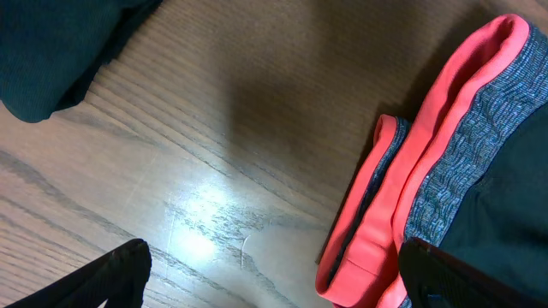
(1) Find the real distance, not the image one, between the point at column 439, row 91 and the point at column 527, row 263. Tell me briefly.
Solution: That's roughly 5.9 inches.
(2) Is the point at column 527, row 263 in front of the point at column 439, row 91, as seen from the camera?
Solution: No.
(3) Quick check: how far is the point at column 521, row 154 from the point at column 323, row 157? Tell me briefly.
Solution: Looks like 5.5 inches.
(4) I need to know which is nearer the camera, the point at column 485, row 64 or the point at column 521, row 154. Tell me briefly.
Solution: Closer: the point at column 485, row 64
